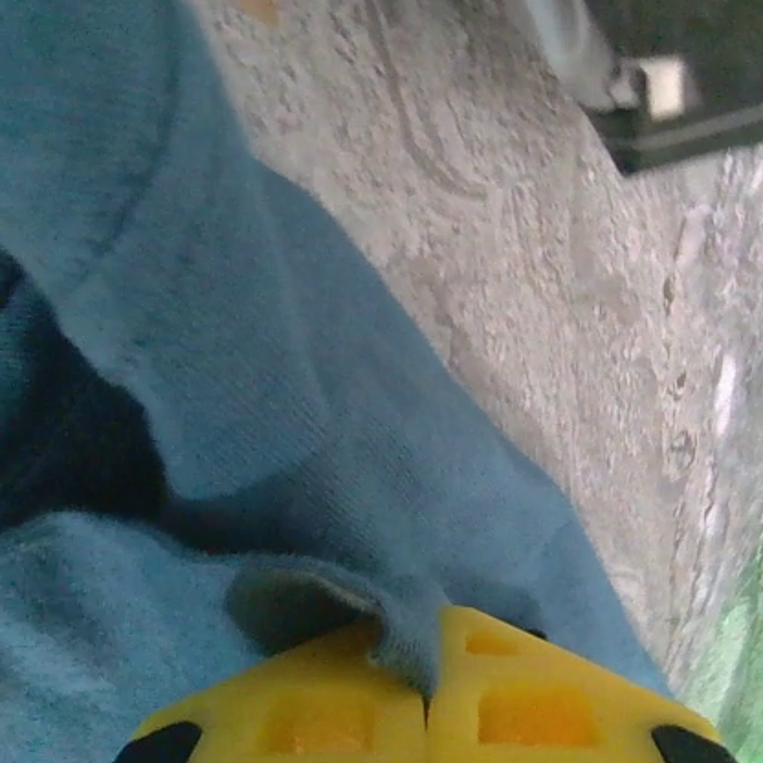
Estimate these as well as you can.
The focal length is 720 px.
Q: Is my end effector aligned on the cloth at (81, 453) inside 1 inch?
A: Nope.
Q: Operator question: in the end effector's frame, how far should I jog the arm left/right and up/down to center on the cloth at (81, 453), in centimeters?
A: Left: 4.6 centimeters / up: 2.2 centimeters.
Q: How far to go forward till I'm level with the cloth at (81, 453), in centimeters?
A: 1.3 centimeters.
